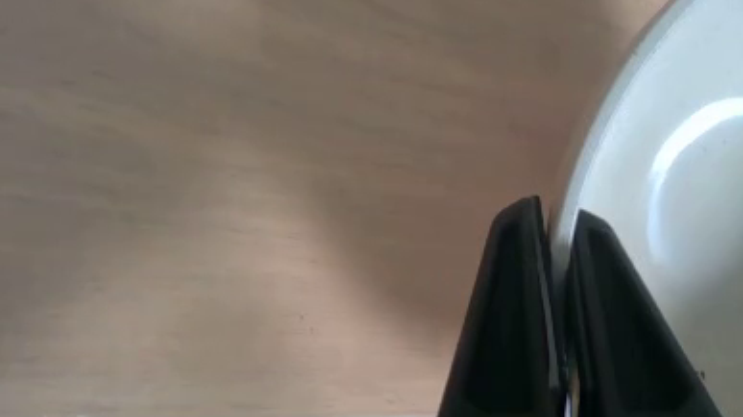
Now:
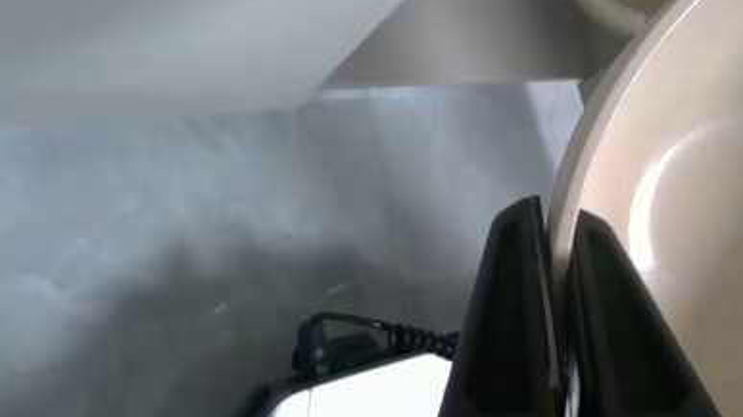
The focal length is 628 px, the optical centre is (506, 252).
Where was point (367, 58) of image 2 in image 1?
hidden
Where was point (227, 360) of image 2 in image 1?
out of view
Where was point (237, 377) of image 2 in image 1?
out of view
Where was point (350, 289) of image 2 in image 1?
out of view
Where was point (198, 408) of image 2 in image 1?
out of view
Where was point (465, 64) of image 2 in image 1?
hidden
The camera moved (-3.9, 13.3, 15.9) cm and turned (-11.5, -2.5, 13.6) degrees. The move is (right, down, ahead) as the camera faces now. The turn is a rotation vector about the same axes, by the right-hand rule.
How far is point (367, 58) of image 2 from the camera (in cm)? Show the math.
In image 1: hidden, so can't triangulate
Depth ≈ 65.4 cm
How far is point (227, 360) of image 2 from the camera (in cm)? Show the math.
In image 1: out of view, so can't triangulate
Depth ≈ 70.6 cm
